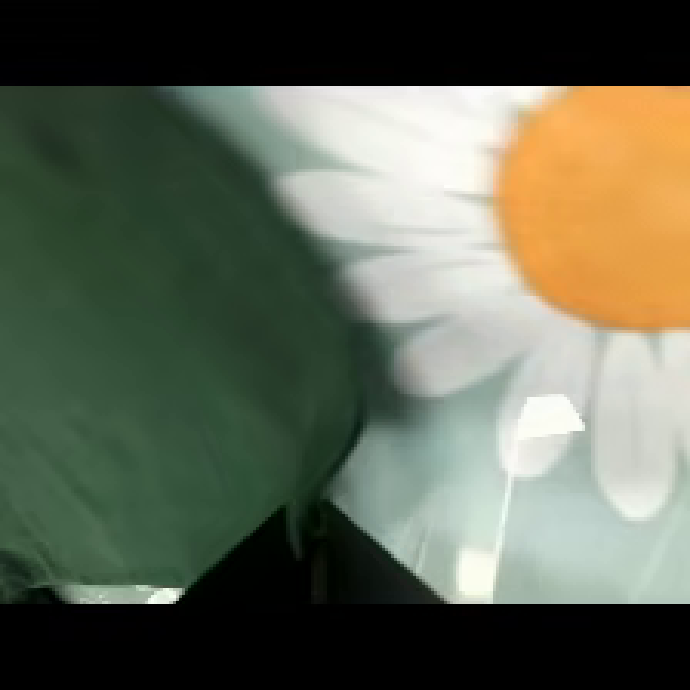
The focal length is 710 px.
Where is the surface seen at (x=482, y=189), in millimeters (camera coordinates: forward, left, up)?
(124, -32, 34)

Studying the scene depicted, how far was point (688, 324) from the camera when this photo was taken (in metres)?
0.121

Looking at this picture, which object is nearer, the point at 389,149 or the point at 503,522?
the point at 389,149

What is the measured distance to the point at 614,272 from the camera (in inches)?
4.76

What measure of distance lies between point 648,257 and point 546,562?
0.302ft

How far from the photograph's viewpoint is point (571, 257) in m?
0.123

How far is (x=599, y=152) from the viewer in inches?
4.32

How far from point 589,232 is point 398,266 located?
3.9 cm

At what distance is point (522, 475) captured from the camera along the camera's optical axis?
166mm

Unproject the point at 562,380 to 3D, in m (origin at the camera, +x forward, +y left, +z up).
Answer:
(0.142, -0.053, 0.001)

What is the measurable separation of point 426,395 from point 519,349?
29mm

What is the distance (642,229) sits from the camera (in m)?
0.114

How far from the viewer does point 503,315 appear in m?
0.140

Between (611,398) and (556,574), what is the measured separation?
2.44 inches

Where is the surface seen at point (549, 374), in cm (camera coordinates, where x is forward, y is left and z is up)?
(14.3, -5.1, 0.2)

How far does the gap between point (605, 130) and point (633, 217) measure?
0.015 metres

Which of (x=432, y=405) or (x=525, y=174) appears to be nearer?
(x=525, y=174)

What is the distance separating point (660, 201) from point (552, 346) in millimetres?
36

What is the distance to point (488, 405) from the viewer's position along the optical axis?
15.7cm

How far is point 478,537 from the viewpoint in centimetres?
18.8
